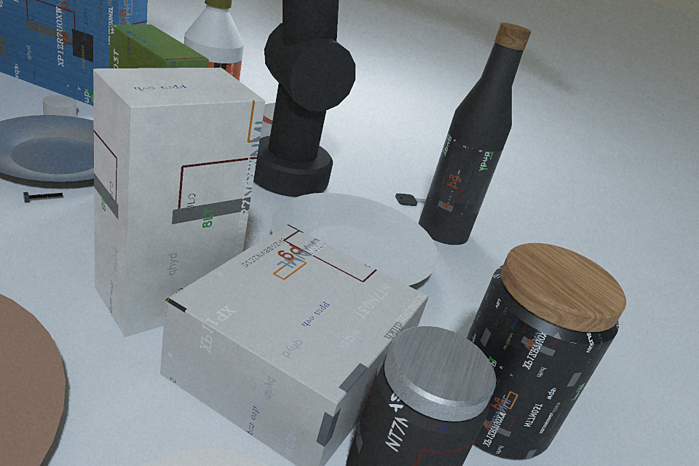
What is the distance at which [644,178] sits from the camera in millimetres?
982

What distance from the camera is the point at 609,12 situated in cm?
305.9

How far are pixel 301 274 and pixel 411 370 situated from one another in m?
0.14

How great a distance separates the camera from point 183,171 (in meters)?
0.39

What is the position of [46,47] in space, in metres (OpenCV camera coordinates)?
(-0.378, -0.231, 0.735)

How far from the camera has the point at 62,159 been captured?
2.027 feet

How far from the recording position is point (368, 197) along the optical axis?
2.313ft

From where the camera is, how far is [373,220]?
25.12 inches

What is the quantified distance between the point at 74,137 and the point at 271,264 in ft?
1.20

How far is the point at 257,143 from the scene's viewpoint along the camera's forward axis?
1.354ft

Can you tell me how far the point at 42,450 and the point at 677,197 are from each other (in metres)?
0.94

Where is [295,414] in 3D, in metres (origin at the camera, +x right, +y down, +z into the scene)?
(-0.033, 0.109, 0.354)

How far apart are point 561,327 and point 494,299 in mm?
45

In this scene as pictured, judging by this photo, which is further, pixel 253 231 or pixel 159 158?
pixel 253 231

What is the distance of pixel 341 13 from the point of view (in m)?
1.57

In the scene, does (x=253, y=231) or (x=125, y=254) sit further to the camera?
(x=253, y=231)

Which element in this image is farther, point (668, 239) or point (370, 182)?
point (668, 239)
